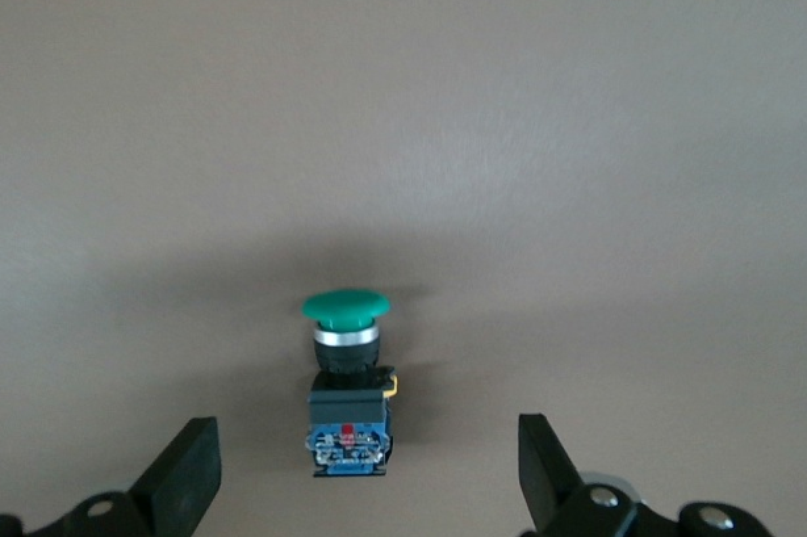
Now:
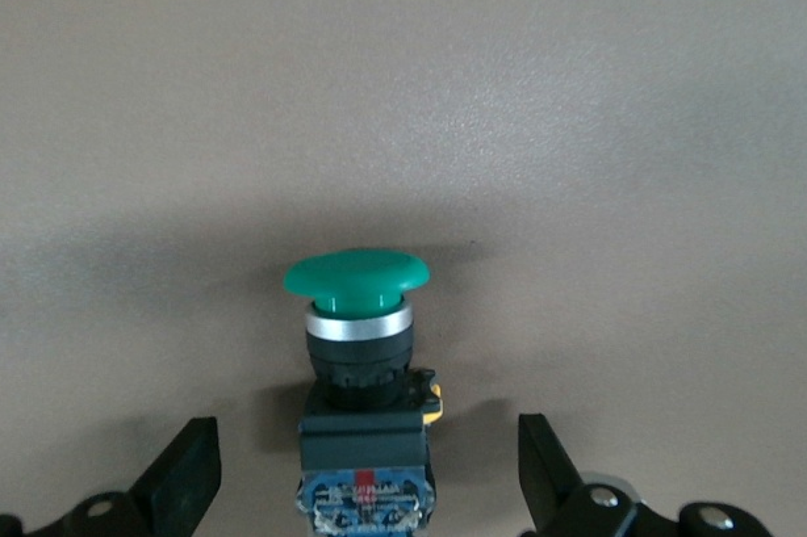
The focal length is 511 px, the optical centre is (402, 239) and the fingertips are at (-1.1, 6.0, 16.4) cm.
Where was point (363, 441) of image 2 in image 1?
[347, 407]
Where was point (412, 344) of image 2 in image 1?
[378, 348]
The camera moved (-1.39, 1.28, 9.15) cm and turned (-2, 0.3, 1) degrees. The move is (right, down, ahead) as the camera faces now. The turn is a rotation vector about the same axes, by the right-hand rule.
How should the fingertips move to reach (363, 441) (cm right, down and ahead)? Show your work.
Match in image 1: (347, 407)
Lens distortion: small
With the camera's turn undone = (347, 407) rotated by (2, -0.3, -1) degrees = (348, 388)
Shift in y = 388 - 441 = -53 px
Pixels from centre = 388 - 239 = 149 px
Depth = (focal length * move down - pixels from centre * move ahead) / shift = (511 * 1.28 - 149 * 9.15) / (-53) = (654.08 - 1363.35) / (-53) = -709.27 / (-53) = 13.4 cm
Right of the camera = (x - centre x) * depth / focal length = (363 - 402) * 13.4 / 511 = -1.0 cm
Down from the camera = (y - centre y) * depth / focal length = (441 - 239) * 13.4 / 511 = 5.3 cm
Offset = (right, down, depth) - fingertips = (-1.0, 5.3, 13.4) - (-1.1, 6.0, 16.4) = (0.1, -0.7, -3.0) cm
Between the fingers? maybe
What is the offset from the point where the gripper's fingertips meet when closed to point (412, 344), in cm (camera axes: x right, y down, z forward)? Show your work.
Match in image 1: (378, 348)
Lens distortion: small
With the camera's turn undone = (378, 348) rotated by (2, -0.3, -1) degrees = (377, 330)
Shift in x = 377 - 412 = -35 px
Pixels from centre = 377 - 402 = -25 px
Depth = (focal length * move right - pixels from centre * move ahead) / shift = (511 * (-1.39) - (-25) * 9.15) / (-35) = (-710.29 - (-228.75)) / (-35) = -481.54 / (-35) = 13.8 cm
Right of the camera = (x - centre x) * depth / focal length = (412 - 402) * 13.8 / 511 = 0.3 cm
Down from the camera = (y - centre y) * depth / focal length = (344 - 239) * 13.8 / 511 = 2.8 cm
Offset = (right, down, depth) - fingertips = (0.3, 2.8, 13.8) - (-1.1, 6.0, 16.4) = (1.4, -3.2, -2.6) cm
Between the fingers? no
